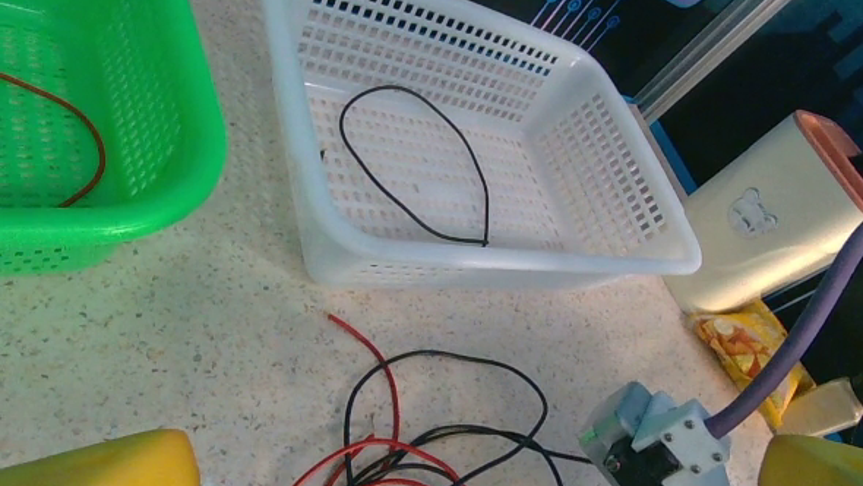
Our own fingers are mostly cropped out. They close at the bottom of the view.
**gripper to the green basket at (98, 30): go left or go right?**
I'm going with left.

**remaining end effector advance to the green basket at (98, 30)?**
Roughly 31.9 centimeters ahead of the tips.

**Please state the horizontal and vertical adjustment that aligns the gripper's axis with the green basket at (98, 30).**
Shift 24.6 centimeters left and 3.7 centimeters up.

